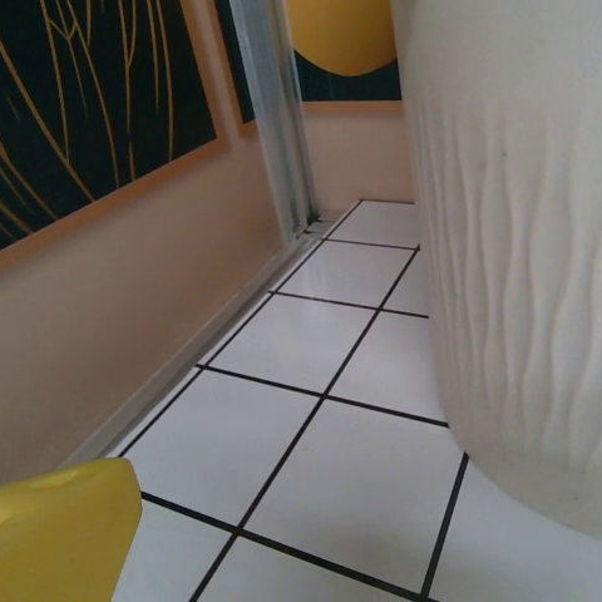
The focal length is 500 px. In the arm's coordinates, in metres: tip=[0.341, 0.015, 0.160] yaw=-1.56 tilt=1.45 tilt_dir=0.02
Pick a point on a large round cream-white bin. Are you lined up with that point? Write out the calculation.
Large round cream-white bin: at (596, 137)
Where the gripper would land if lowered straight down: below the image
Gap right in the image ≈ 0.062 m
Gap up in the image ≈ 0.076 m
Image right, in the arm's axes = (cos(yaw), sin(yaw)) = (cos(-1.56), sin(-1.56)) = (0.011, -1.000)
Image up, in the arm's axes = (-sin(yaw), cos(yaw)) = (1.000, 0.011)
Move = gap right * image right + gap up * image up = 0.062 * (0.011, -1.000) + 0.076 * (1.000, 0.011) = (0.077, -0.061) m
Target = tip + move = (0.341, 0.015) + (0.077, -0.061) = (0.418, -0.046) m
Length of the move = sqrt(0.077^2 + (-0.061)^2) = 0.098 m
Lined up (within 0.02 m)? 0.098 >= 0.02, so no
